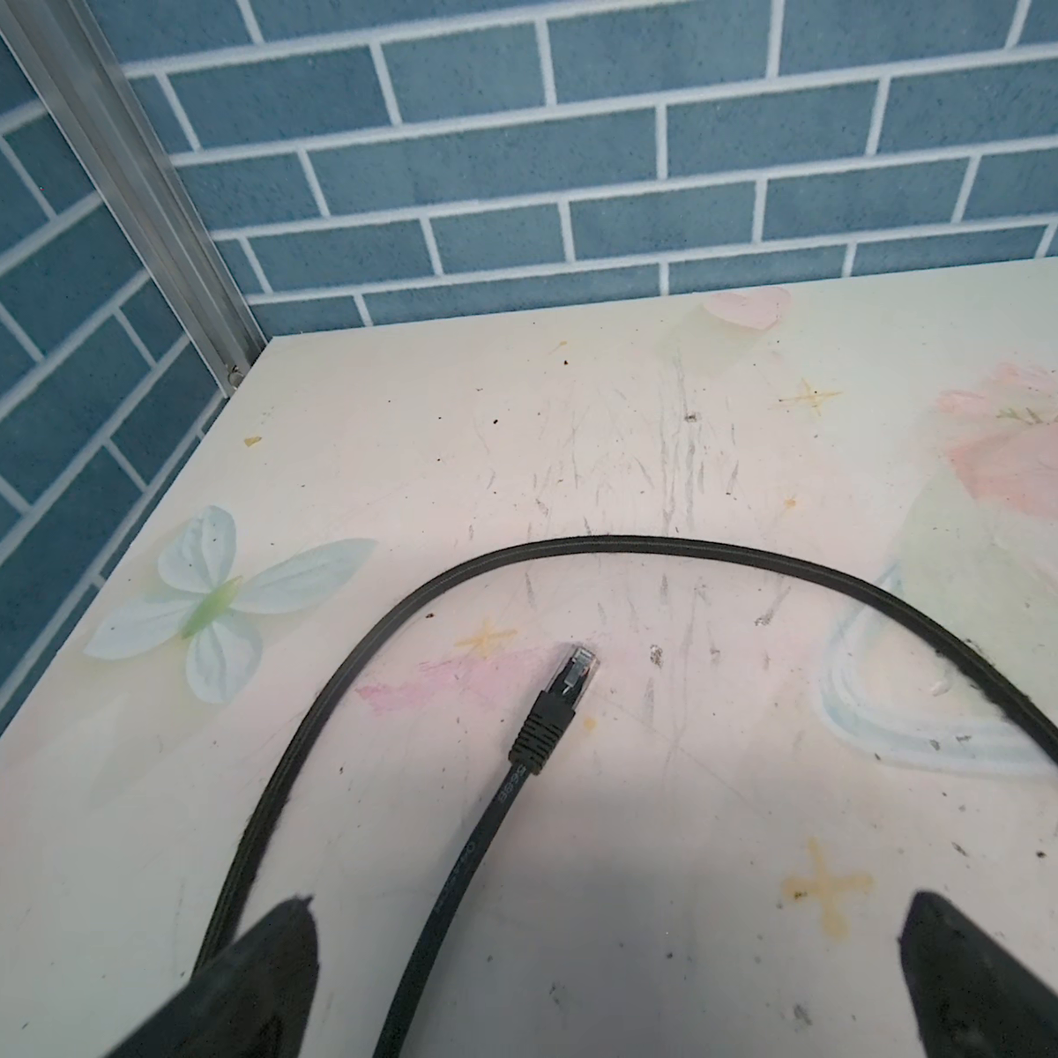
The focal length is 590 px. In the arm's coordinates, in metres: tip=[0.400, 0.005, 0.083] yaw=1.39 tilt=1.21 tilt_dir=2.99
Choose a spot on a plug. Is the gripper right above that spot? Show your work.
Plug: at (571, 673)
Going straight down, the gripper lands at: (623, 1011)
Error right in the picture ~ -0.014 m
Error up in the picture ~ 0.090 m
Picture right, in the arm's axes = (cos(yaw), sin(yaw)) = (cos(1.39), sin(1.39)) = (0.180, 0.984)
Picture up, in the arm's axes = (-sin(yaw), cos(yaw)) = (-0.984, 0.180)
Move = error right * picture right + error up * picture up = -0.014 * (0.180, 0.984) + 0.090 * (-0.984, 0.180) = (-0.091, 0.002) m
Goal = tip + move = (0.400, 0.005) + (-0.091, 0.002) = (0.309, 0.007) m
Length of the move = sqrt((-0.091)**2 + 0.002**2) = 0.091 m
Lined up (within 0.02 m)? 0.091 >= 0.02, so no
